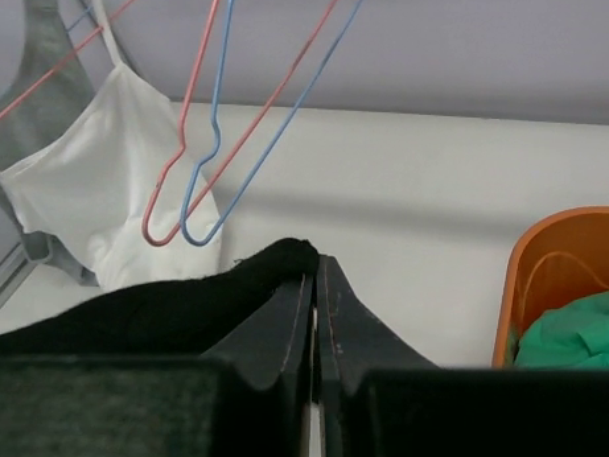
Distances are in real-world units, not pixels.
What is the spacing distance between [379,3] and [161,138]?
0.382 m

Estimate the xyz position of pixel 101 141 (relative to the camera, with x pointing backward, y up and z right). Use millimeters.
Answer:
(-703, 118, -277)

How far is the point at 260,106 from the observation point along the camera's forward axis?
1.030m

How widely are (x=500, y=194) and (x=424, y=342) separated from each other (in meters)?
0.244

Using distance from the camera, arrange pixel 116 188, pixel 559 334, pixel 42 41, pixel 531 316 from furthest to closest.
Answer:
1. pixel 116 188
2. pixel 42 41
3. pixel 531 316
4. pixel 559 334

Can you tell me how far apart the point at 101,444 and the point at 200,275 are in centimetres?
72.0

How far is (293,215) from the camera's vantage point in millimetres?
773

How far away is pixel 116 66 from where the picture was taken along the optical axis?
0.692m

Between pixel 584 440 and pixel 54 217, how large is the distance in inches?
29.03

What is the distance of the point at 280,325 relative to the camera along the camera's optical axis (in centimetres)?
9.5

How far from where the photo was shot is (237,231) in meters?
0.783

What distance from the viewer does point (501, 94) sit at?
2.563ft

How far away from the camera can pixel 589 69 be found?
69.5 cm

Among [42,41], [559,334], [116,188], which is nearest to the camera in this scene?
[559,334]

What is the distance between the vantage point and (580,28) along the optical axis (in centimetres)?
65.9

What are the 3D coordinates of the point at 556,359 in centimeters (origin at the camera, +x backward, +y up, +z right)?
(-40.8, -10.5, 20.2)

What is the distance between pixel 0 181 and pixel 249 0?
47.6cm

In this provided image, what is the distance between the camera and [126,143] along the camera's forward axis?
29.07 inches

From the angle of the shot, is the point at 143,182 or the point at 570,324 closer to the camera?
the point at 570,324

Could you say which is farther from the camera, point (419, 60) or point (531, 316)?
point (419, 60)

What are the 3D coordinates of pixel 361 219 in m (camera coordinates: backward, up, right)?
(-0.730, 0.013, 0.081)

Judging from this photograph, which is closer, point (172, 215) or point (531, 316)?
point (531, 316)

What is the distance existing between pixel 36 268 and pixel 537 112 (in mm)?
842
